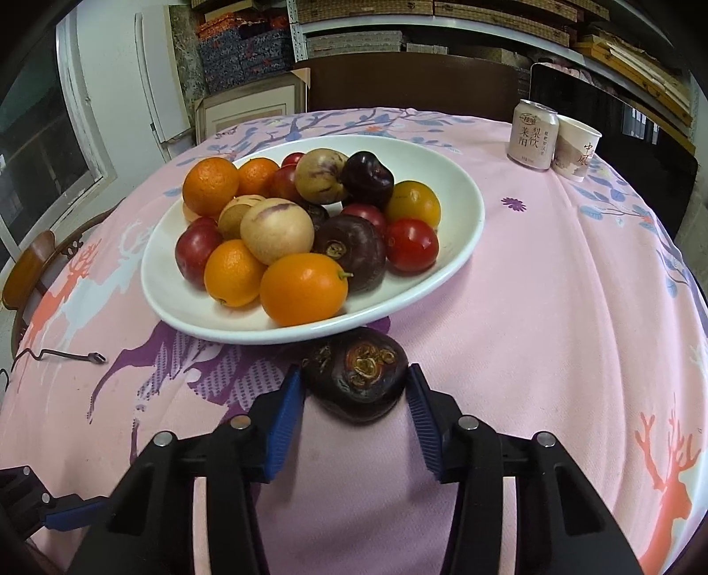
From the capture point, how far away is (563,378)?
112 mm

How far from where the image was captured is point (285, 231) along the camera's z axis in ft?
0.405

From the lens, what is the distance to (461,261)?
12.0cm

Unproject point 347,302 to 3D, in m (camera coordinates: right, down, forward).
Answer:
(-0.005, 0.000, 0.142)

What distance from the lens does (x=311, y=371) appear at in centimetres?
11.1

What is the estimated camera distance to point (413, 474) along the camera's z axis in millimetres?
98

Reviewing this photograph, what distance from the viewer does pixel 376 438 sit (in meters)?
0.111

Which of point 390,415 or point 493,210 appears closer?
point 390,415

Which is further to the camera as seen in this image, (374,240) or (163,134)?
(163,134)

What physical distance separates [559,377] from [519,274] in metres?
0.077

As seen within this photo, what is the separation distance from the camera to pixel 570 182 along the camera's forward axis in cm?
25.5

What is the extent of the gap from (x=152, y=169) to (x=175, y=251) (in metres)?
1.325

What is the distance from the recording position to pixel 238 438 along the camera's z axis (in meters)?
0.069

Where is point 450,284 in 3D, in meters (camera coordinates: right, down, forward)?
(0.058, -0.011, 0.161)

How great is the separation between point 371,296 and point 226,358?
89mm

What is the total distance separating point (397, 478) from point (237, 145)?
501 mm

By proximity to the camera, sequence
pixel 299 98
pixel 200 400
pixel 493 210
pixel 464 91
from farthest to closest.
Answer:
1. pixel 299 98
2. pixel 464 91
3. pixel 493 210
4. pixel 200 400

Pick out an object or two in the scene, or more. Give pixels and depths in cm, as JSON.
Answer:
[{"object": "dark purple fruit", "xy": [356, 380], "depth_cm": 10.6}]
